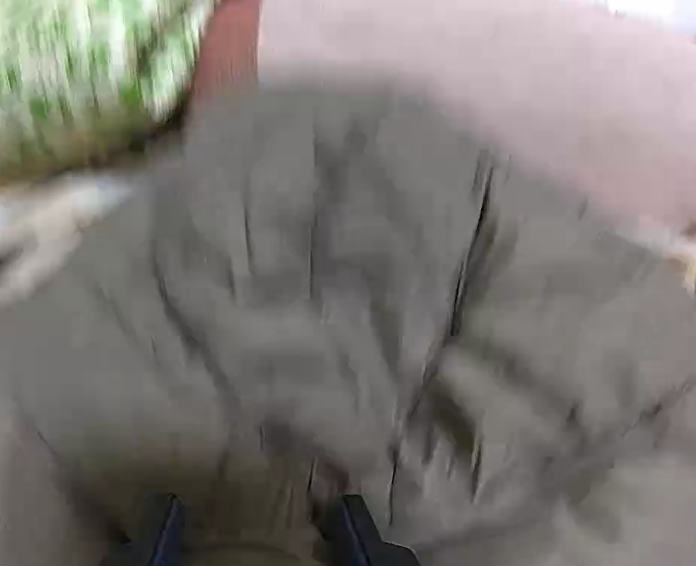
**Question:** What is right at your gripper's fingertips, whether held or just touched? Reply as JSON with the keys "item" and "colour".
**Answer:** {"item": "wrinkled fabric", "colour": "grey-green"}

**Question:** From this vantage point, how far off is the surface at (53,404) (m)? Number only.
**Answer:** 0.121

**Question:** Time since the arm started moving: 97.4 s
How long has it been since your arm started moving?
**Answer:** It has been 97.4 s since the arm started moving.

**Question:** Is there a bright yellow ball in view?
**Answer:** No, there isn't.

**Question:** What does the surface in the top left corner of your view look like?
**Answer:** It has a mottled, blurry pattern of green and white.

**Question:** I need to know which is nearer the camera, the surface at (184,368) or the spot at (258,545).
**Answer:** spot at (258,545)

